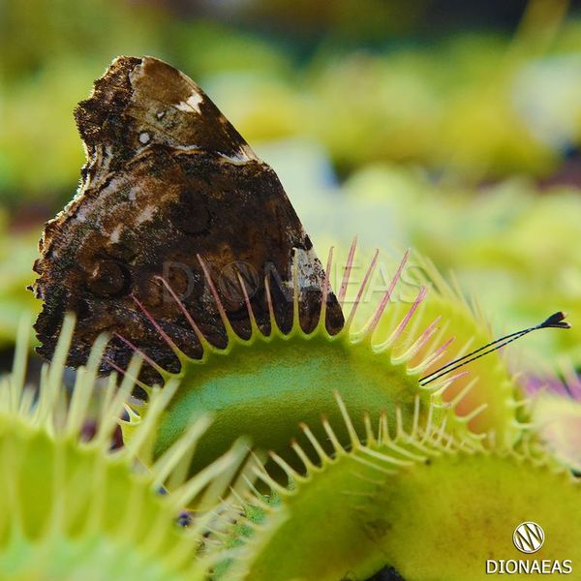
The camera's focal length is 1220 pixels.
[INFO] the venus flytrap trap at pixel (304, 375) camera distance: 103 millimetres
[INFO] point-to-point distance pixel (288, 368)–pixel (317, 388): 3 millimetres
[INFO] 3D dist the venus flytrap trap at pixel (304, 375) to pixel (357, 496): 12 millimetres
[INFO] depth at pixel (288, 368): 104 millimetres
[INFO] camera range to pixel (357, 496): 98 millimetres
